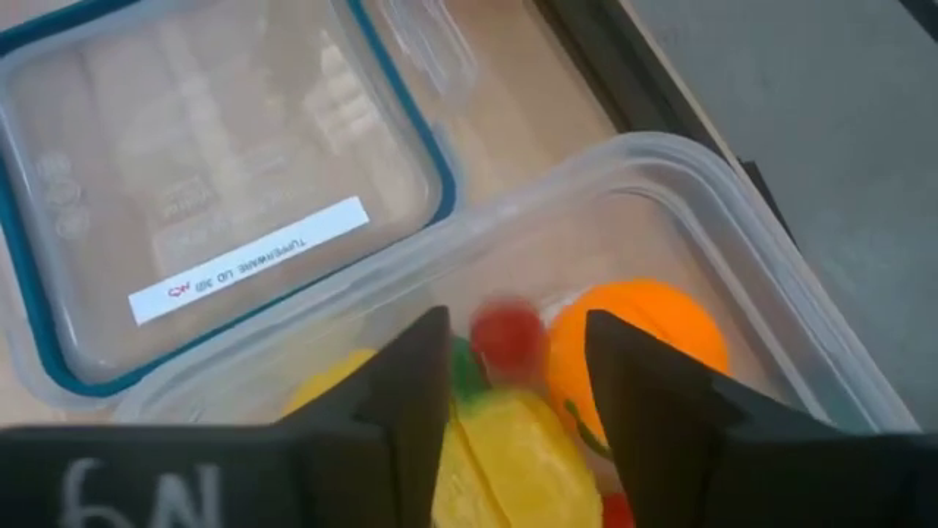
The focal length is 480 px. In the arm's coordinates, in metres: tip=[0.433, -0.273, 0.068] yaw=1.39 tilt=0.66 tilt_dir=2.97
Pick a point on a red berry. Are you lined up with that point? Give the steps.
Red berry: pixel (506, 332)
Going straight down, the gripper lands at: (501, 361)
Offset right in the picture ~ 0.001 m
Offset up in the picture ~ 0.010 m
Picture right, in the arm's axes = (cos(yaw), sin(yaw)) = (cos(1.39), sin(1.39)) = (0.180, 0.984)
Picture up, in the arm's axes = (-sin(yaw), cos(yaw)) = (-0.984, 0.180)
Move = offset right * picture right + offset up * picture up = 0.001 * (0.180, 0.984) + 0.010 * (-0.984, 0.180) = (-0.010, 0.003) m
Goal = tip + move = (0.433, -0.273) + (-0.010, 0.003) = (0.423, -0.270) m
Length of the move = sqrt((-0.010)**2 + 0.003**2) = 0.010 m
Lined up (within 0.02 m)? 0.010 < 0.02, so yes
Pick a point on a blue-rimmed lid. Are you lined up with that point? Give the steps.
Blue-rimmed lid: pixel (223, 156)
Going straight down, the gripper lands at: (501, 361)
Offset right in the picture ~ -0.112 m
Offset up in the picture ~ 0.084 m
Picture right, in the arm's axes = (cos(yaw), sin(yaw)) = (cos(1.39), sin(1.39)) = (0.180, 0.984)
Picture up, in the arm's axes = (-sin(yaw), cos(yaw)) = (-0.984, 0.180)
Move = offset right * picture right + offset up * picture up = -0.112 * (0.180, 0.984) + 0.084 * (-0.984, 0.180) = (-0.103, -0.095) m
Goal = tip + move = (0.433, -0.273) + (-0.103, -0.095) = (0.330, -0.368) m
Length of the move = sqrt((-0.103)**2 + (-0.095)**2) = 0.140 m
Lined up (within 0.02 m)? 0.140 >= 0.02, so no
